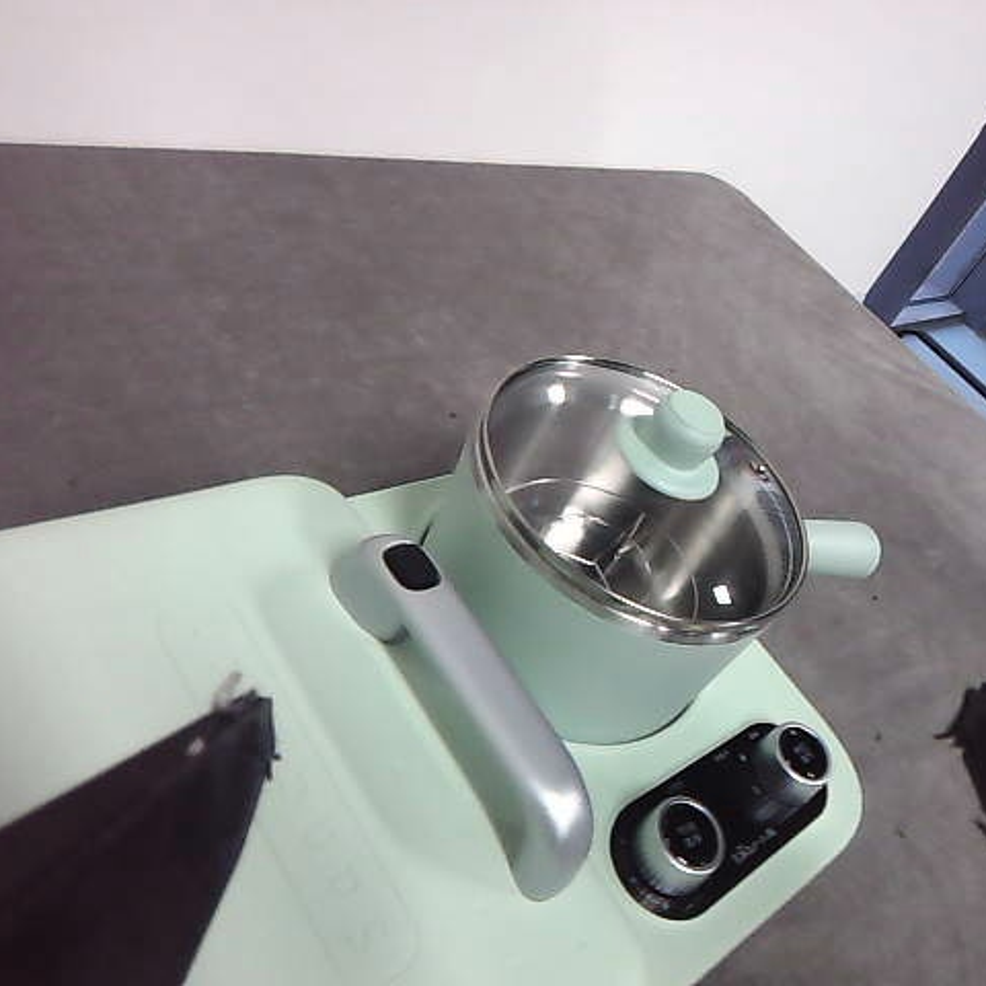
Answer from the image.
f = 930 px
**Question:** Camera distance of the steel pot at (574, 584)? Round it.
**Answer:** about 0.35 metres

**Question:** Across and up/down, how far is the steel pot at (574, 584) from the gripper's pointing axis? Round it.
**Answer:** left: 0.02 metres / down: 0.08 metres

